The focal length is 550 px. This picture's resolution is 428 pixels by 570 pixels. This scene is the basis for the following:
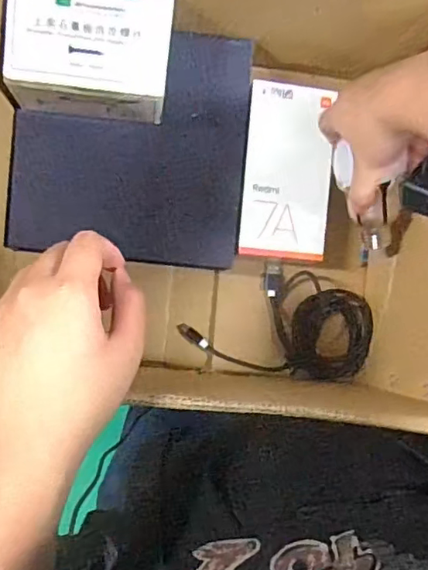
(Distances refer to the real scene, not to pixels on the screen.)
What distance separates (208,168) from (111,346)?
27.6cm

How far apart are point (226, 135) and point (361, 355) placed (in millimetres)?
255

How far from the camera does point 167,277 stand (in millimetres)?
553

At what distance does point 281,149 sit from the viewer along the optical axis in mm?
519

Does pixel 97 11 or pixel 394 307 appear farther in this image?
pixel 394 307

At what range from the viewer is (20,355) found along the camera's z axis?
274 millimetres

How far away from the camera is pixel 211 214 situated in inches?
20.47

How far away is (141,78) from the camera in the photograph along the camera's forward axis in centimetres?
45.1

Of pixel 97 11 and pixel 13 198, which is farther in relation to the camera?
pixel 13 198

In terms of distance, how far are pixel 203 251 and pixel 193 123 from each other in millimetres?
118

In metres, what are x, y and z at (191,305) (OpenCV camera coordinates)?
(-0.023, 0.022, 0.555)

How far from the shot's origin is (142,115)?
0.48 meters

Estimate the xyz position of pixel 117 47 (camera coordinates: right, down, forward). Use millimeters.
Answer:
(-76, -184, 449)

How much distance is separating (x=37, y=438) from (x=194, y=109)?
356mm

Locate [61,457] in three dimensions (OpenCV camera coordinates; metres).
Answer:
(-0.076, 0.086, 0.268)

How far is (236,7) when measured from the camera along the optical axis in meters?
0.48

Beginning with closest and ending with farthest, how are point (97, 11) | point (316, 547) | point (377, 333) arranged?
point (316, 547), point (97, 11), point (377, 333)

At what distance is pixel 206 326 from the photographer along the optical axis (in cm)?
55.5

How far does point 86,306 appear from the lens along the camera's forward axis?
280 millimetres

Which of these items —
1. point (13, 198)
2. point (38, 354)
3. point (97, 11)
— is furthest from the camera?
point (13, 198)

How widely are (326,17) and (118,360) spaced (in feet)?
1.15

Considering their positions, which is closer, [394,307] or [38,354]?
[38,354]

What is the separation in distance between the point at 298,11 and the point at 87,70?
178mm
